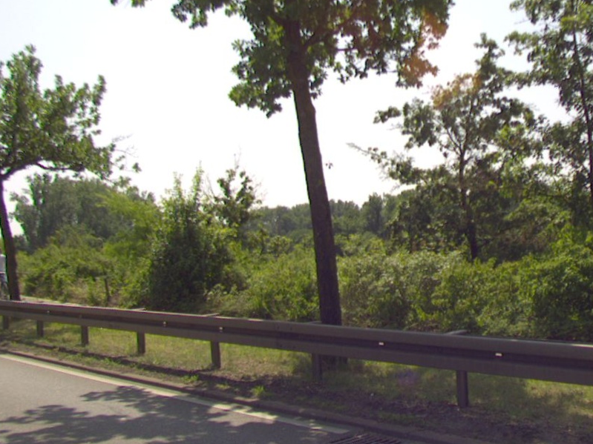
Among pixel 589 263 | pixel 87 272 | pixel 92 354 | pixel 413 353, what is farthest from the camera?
pixel 87 272

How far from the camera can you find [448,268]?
12.6 m

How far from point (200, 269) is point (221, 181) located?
7.49 meters

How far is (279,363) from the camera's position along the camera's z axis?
381 inches

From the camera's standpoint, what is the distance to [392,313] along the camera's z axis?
12.2 m

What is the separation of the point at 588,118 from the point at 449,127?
7.29 metres

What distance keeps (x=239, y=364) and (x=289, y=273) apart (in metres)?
7.75

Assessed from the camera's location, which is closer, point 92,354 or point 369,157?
point 92,354

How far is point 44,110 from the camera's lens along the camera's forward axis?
664 inches

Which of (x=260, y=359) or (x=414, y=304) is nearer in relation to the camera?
(x=260, y=359)

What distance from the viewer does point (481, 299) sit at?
11.1 meters

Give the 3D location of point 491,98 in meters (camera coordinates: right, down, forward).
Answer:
(5.13, -3.13, 19.03)

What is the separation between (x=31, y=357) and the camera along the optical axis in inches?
481

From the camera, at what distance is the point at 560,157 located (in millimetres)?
12127

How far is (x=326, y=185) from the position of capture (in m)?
8.89

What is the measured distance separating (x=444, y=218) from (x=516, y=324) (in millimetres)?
7960

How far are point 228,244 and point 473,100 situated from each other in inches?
290

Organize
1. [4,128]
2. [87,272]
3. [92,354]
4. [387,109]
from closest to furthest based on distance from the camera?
1. [92,354]
2. [4,128]
3. [387,109]
4. [87,272]

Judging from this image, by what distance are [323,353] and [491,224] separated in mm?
12170

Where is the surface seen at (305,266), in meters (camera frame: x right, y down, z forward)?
(0.23, 0.99, 17.05)

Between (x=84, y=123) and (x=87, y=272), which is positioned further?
(x=87, y=272)

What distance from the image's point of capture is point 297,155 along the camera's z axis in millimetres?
8690

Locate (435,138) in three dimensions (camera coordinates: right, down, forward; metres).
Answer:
(3.46, -2.01, 18.13)
